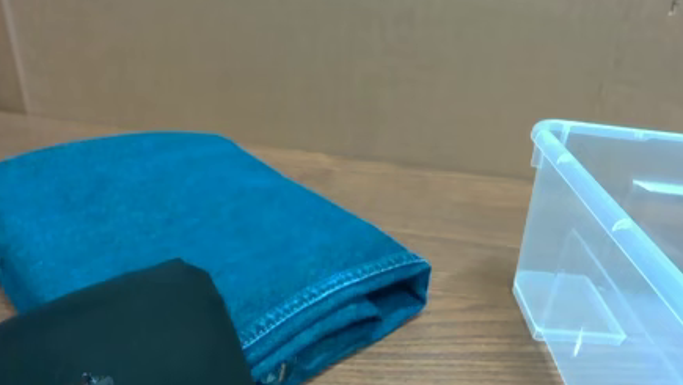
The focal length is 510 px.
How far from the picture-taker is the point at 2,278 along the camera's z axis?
0.335 m

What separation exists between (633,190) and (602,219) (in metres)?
0.161

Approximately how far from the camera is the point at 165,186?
15.77 inches

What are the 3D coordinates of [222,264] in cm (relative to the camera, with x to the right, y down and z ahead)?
(-7.3, 4.5, 31.6)

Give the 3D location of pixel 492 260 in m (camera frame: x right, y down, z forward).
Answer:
(0.137, 0.061, 0.455)

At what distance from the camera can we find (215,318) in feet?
0.794

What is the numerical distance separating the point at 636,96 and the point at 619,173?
9.74 inches

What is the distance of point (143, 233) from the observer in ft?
1.138

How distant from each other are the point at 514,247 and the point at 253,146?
1.083 ft

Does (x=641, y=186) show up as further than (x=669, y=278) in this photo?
Yes

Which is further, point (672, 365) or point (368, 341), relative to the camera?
point (368, 341)

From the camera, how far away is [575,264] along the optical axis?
11.92 inches

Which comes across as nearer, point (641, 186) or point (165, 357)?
point (165, 357)

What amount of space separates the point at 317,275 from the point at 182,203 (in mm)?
133

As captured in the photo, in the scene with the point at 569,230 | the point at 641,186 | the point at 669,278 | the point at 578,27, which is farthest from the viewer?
the point at 578,27

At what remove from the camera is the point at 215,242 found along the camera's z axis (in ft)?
1.111

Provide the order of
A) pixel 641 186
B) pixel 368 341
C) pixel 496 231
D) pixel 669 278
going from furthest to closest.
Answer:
pixel 496 231 → pixel 641 186 → pixel 368 341 → pixel 669 278

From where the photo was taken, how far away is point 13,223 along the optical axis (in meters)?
0.344

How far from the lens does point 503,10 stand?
0.553 meters

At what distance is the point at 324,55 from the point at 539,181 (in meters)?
0.316

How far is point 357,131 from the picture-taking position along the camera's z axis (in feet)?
2.048

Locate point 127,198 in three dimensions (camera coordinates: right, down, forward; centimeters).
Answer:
(-15.7, 0.5, 38.0)

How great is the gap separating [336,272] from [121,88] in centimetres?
44.4
